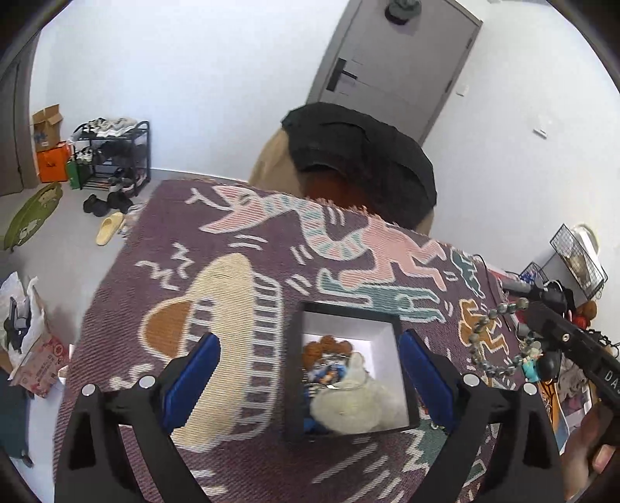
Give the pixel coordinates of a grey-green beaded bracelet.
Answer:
(481, 340)

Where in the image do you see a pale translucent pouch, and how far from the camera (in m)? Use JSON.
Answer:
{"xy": [348, 407], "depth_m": 0.173}

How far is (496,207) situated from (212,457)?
1.314 m

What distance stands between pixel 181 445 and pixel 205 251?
223 millimetres

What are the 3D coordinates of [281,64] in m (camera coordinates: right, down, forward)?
(-0.172, -1.197, 1.031)

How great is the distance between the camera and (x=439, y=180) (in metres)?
1.300

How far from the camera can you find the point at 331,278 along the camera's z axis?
1.046 feet

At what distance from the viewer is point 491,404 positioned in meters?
0.051

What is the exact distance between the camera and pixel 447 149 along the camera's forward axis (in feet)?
4.008

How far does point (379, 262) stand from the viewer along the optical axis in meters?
0.378

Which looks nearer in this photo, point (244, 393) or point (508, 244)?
point (244, 393)

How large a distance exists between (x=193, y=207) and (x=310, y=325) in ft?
0.795

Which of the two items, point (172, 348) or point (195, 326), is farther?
point (195, 326)

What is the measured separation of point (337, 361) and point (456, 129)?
63.41 inches

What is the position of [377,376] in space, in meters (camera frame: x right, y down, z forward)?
(0.072, 0.120, 0.228)

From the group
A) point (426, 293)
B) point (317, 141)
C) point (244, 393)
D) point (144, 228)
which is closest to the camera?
point (244, 393)

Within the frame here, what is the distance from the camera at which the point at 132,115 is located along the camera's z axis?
105.0 centimetres

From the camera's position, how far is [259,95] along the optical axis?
46.14 inches

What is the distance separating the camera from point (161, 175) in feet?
4.783
